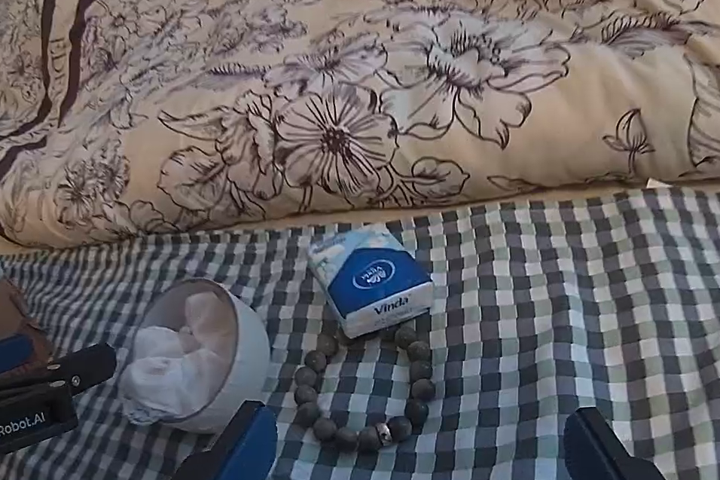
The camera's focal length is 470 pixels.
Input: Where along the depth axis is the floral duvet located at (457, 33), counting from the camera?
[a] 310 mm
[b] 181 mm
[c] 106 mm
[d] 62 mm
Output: [a] 310 mm
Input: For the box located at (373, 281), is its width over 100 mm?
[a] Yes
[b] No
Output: [b] No
